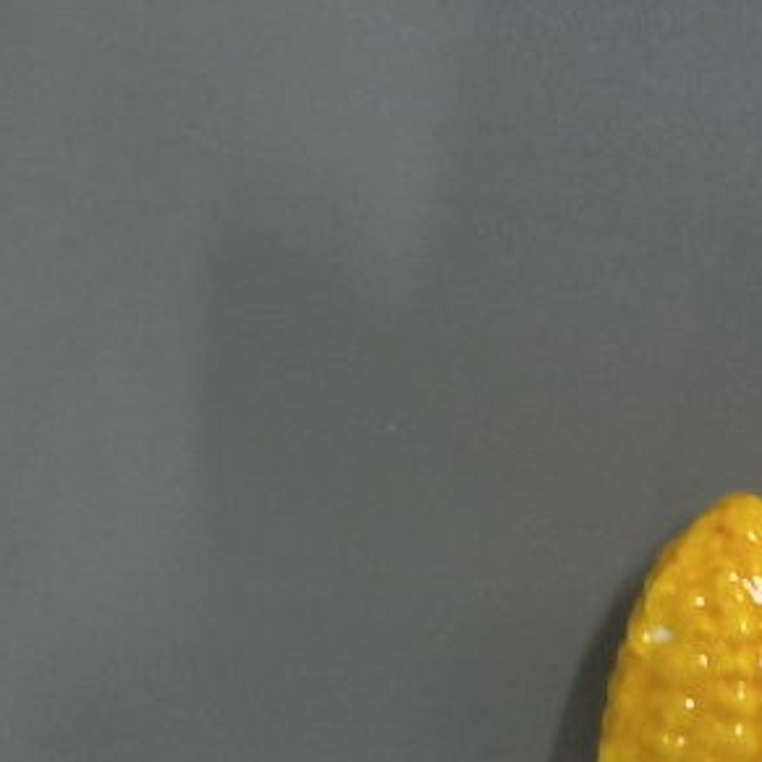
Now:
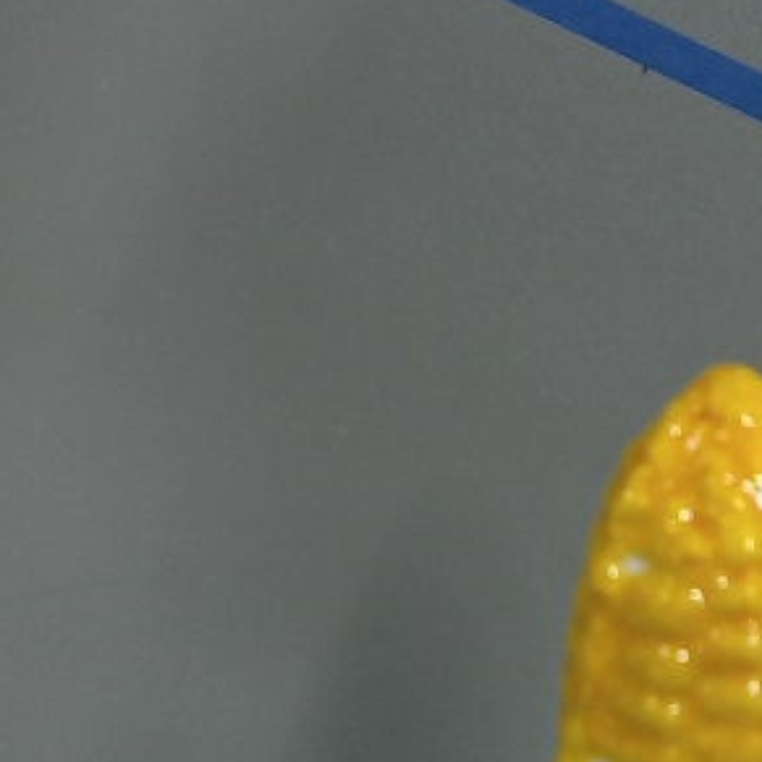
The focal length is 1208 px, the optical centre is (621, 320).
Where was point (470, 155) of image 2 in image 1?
out of view
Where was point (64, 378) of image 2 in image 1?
out of view
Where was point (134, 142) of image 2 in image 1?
out of view
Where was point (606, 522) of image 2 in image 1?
moved
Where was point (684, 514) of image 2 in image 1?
moved
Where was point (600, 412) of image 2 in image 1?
out of view
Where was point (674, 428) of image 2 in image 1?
moved
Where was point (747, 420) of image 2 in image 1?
moved
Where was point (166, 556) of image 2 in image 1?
out of view
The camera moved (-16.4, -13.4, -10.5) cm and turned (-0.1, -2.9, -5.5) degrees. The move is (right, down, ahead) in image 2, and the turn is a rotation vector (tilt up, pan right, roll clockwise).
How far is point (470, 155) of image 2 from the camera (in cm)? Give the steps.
Match in image 1: out of view, so can't triangulate
Estimated depth ~ 28.4 cm
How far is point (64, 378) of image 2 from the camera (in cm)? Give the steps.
Match in image 1: out of view, so can't triangulate
Estimated depth ~ 29.6 cm
